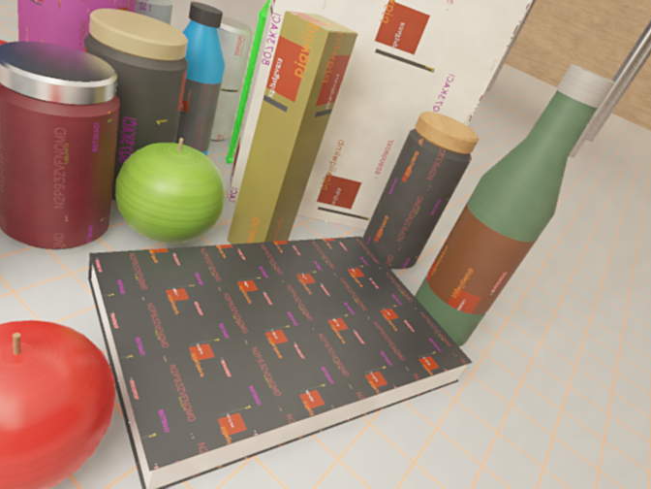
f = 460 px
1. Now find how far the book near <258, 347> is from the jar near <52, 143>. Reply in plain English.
~18 cm
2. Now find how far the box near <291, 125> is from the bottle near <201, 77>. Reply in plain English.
~16 cm
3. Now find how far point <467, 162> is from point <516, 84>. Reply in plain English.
~188 cm
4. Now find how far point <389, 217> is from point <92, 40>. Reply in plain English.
~28 cm
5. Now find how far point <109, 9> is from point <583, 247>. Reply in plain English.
~67 cm
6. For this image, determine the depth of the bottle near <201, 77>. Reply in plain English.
About 45 cm from the camera.
